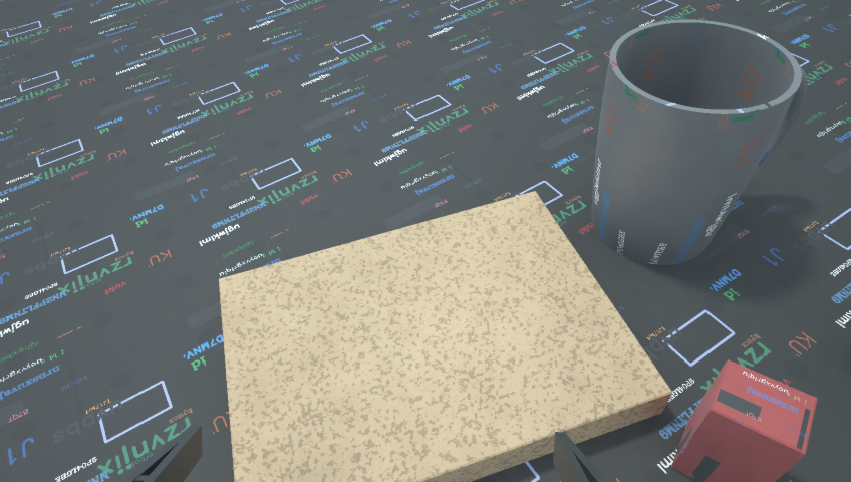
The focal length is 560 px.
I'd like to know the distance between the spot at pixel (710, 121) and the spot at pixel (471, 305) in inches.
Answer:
6
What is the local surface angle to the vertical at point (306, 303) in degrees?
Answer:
90
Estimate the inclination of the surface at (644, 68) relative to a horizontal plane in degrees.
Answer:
88
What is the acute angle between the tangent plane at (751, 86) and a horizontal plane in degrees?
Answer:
88
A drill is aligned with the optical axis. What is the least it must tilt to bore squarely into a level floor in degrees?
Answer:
42
